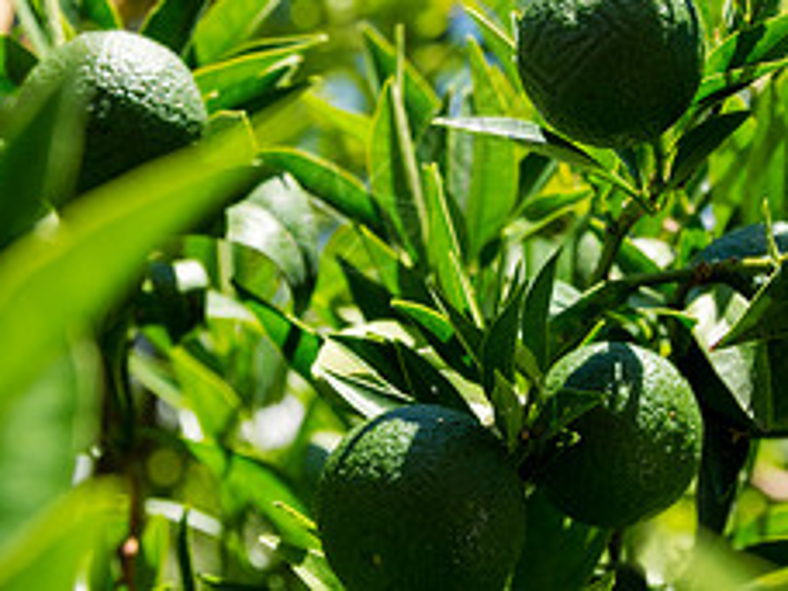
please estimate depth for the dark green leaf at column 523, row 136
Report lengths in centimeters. The dark green leaf at column 523, row 136 sits 74.1 cm from the camera.
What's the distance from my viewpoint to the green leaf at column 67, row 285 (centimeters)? The z-distance from the camera to the green leaf at column 67, row 285 is 46.3 cm.
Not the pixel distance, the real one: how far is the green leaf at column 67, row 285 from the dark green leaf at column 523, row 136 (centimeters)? The green leaf at column 67, row 285 and the dark green leaf at column 523, row 136 are 29.0 cm apart.
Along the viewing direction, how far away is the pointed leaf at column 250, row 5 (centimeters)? The scene depth at the pointed leaf at column 250, row 5 is 87.9 cm.
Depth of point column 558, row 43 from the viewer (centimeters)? In camera coordinates, point column 558, row 43 has a depth of 71.4 cm.
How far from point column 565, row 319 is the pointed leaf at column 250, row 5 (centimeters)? The pointed leaf at column 250, row 5 and point column 565, row 319 sit about 18.9 cm from each other.
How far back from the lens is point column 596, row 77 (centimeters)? The distance between the lens and point column 596, row 77 is 70.3 cm.
